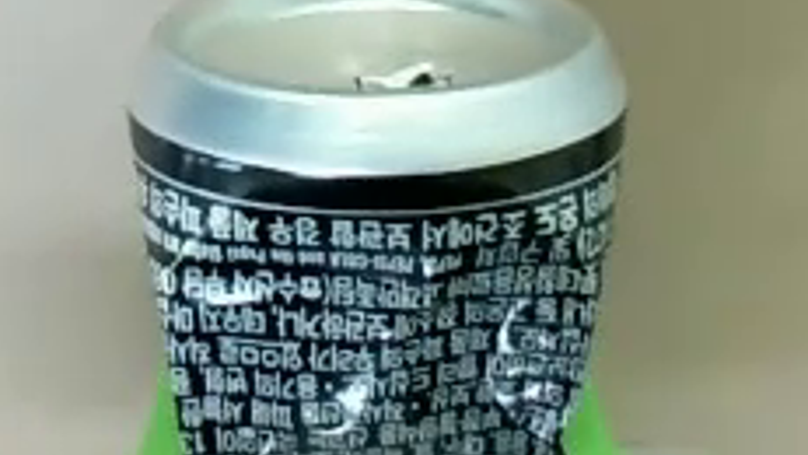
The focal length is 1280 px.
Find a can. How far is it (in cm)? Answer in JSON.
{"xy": [376, 148], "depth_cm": 11.0}
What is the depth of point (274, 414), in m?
0.12
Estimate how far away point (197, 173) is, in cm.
11.4
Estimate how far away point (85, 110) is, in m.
0.16
